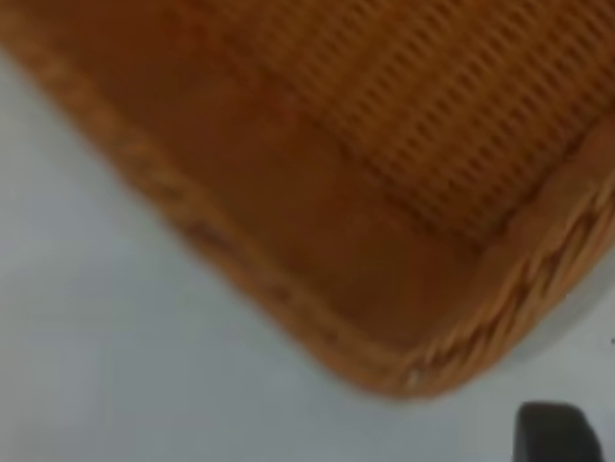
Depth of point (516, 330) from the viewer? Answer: 26.6 cm.
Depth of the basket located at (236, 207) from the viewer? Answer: 31.3 cm.
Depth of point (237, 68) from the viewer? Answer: 38.8 cm.
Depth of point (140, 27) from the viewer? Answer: 38.1 cm.
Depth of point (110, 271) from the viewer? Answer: 40.9 cm.
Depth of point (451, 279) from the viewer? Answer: 33.8 cm.
